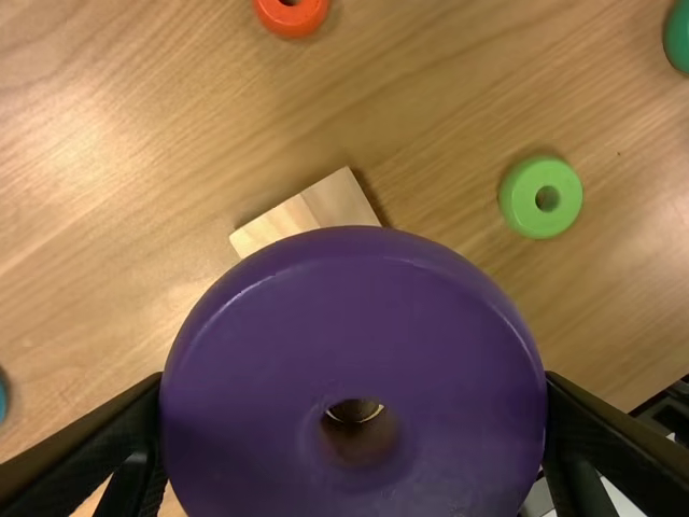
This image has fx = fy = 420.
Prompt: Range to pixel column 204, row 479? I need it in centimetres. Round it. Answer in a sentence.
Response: The distance from the camera to pixel column 204, row 479 is 8 centimetres.

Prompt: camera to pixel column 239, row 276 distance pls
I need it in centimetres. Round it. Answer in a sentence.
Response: Relative to the camera, pixel column 239, row 276 sits at a depth of 7 centimetres.

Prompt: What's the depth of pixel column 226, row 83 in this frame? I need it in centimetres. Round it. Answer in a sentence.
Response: The estimated depth of pixel column 226, row 83 from the camera is 26 centimetres.

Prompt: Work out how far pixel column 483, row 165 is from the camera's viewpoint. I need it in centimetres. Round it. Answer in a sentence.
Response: The estimated depth of pixel column 483, row 165 from the camera is 28 centimetres.

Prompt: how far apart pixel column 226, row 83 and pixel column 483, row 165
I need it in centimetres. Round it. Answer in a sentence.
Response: The distance separating pixel column 226, row 83 and pixel column 483, row 165 is roughly 17 centimetres.

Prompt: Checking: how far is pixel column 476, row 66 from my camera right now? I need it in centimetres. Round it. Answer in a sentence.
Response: Pixel column 476, row 66 has a depth from the camera of 27 centimetres.

